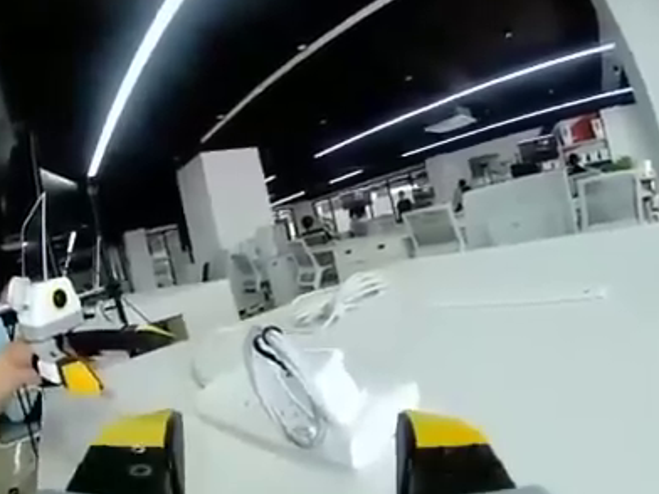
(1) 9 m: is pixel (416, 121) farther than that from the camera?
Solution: no
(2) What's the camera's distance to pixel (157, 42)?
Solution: approx. 2.08 m
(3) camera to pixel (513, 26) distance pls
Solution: approx. 2.86 m
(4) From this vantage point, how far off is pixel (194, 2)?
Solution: approx. 2.13 m
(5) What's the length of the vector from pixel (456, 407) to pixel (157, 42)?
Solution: approx. 2.81 m
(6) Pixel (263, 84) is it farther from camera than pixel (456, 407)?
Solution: yes
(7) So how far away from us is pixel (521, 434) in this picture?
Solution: approx. 0.19 m
